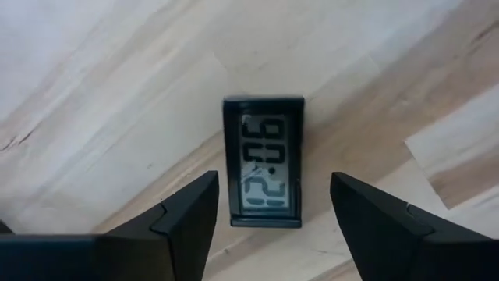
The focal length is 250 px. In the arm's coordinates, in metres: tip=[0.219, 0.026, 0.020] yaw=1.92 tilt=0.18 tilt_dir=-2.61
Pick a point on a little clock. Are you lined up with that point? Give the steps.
Little clock: at (263, 159)
Where the gripper would land: (272, 175)
Error right in the image ~ -0.005 m
Error up in the image ~ 0.008 m
Image right, in the arm's axes = (cos(yaw), sin(yaw)) = (cos(1.92), sin(1.92)) = (-0.342, 0.940)
Image up, in the arm's axes = (-sin(yaw), cos(yaw)) = (-0.940, -0.342)
Move = error right * image right + error up * image up = -0.005 * (-0.342, 0.940) + 0.008 * (-0.940, -0.342) = (-0.006, -0.007) m
Goal = tip + move = (0.219, 0.026) + (-0.006, -0.007) = (0.213, 0.019) m
Distance to move = sqrt((-0.006)**2 + (-0.007)**2) = 0.009 m
Lined up (within 0.02 m)? 0.009 < 0.02, so yes
